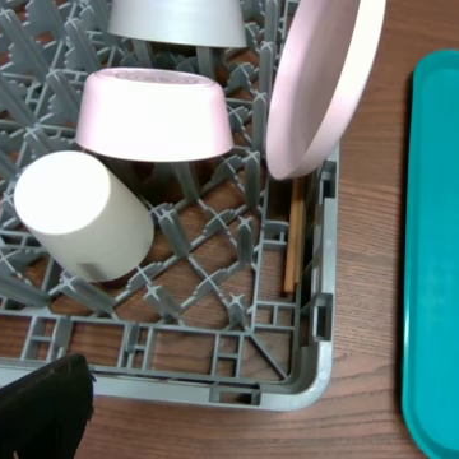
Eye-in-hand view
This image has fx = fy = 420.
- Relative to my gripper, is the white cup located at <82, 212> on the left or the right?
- Left, no doubt.
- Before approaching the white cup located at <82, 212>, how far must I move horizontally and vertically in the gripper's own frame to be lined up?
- You'd move 5.0 in to the left and 1.1 in down.
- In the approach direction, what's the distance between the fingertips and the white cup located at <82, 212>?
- About 6.2 in.
